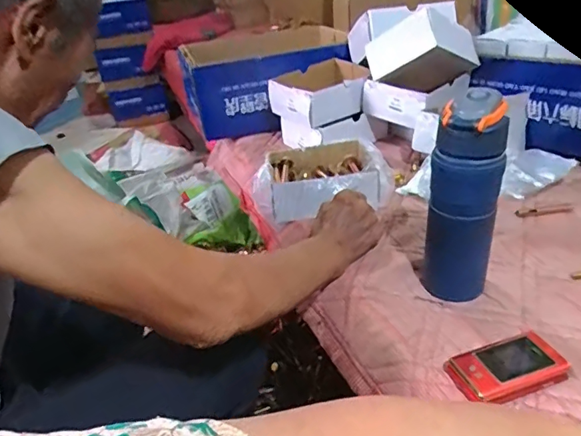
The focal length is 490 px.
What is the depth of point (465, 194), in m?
0.524
